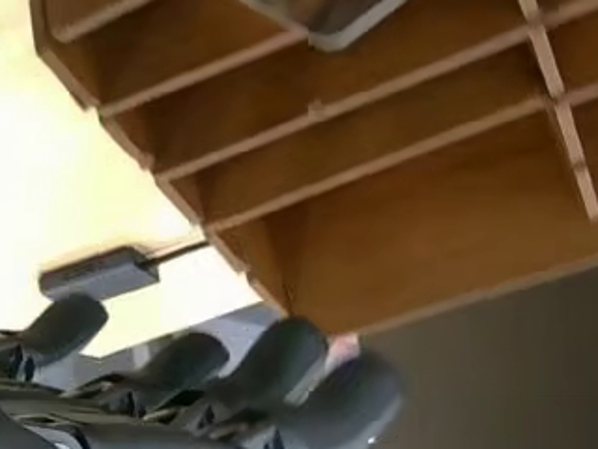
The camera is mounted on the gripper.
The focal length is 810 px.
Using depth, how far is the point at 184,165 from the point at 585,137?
That's roughly 123 mm.
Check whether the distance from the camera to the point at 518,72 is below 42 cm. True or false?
true
